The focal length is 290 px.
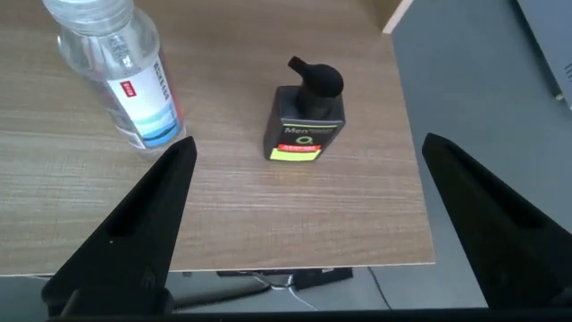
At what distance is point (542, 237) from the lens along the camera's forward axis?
0.071 meters

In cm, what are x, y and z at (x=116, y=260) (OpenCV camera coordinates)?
(-3.9, 2.4, 6.8)

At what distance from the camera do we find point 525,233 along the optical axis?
7.3 cm

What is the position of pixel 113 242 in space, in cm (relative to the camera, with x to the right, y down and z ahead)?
(-4.2, 2.1, 7.2)

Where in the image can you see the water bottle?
(125, 84)

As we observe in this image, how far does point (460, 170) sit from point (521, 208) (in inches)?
0.81

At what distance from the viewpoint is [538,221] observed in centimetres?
7.6

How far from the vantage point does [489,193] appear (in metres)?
0.086

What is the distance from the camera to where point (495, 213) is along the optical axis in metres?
0.080

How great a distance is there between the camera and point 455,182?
9.7 centimetres

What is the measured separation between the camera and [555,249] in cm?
6.8

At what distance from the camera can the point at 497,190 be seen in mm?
85
